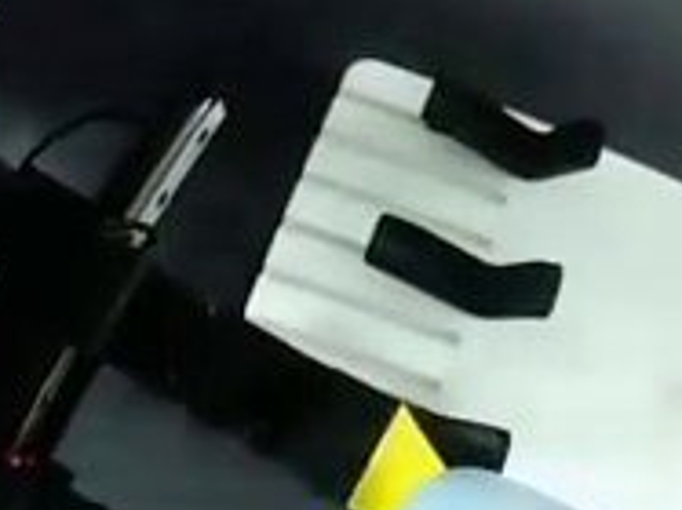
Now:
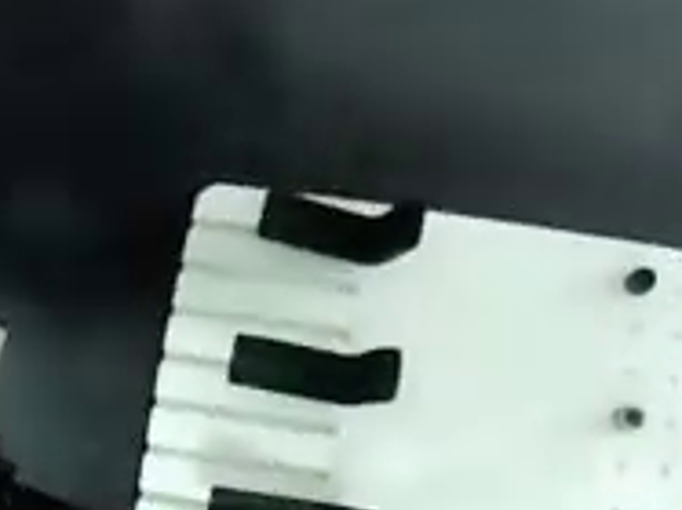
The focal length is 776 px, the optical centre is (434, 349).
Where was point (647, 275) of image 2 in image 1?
out of view
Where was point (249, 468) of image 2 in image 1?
[358, 359]
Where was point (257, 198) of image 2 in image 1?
[420, 84]
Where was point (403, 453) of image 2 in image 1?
[532, 377]
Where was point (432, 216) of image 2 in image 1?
[604, 145]
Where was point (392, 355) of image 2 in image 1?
[552, 270]
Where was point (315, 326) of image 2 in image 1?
[456, 227]
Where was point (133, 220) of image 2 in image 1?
[265, 78]
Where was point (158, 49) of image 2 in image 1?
out of view
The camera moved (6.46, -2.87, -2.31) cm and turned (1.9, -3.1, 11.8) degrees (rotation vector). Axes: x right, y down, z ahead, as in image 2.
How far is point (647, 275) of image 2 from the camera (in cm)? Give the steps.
In image 1: out of view, so can't triangulate
Depth ≈ 32.5 cm
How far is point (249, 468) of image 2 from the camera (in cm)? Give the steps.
In image 1: (358, 359)
Lens distortion: small
With the camera's turn undone = (358, 359) rotated by (-1.9, 3.1, -11.8) degrees = (406, 395)
Parallax in x = 406 - 249 = 157 px
Pixels from centre = 406 - 434 = -28 px
Depth = (focal length · move right - pixels from centre · move ahead) / parallax = (776 · 6.46 - (-28) · (-2.31)) / 157 = (5012.96 - 64.68) / 157 = 4948.28 / 157 = 31.5 cm
